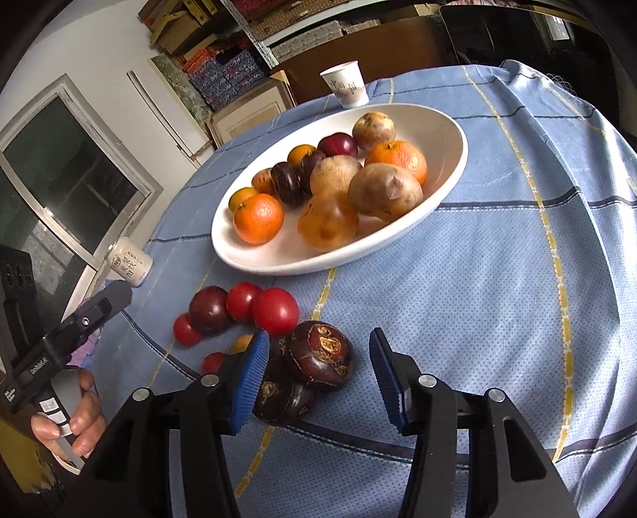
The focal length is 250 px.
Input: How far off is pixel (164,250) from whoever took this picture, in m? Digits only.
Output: 0.380
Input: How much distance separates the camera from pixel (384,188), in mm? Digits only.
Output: 125
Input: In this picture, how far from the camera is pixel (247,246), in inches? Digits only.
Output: 8.4
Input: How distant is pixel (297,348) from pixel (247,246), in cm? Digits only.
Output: 12.9
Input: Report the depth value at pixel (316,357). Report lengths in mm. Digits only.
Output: 110
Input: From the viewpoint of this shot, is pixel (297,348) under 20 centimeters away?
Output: yes
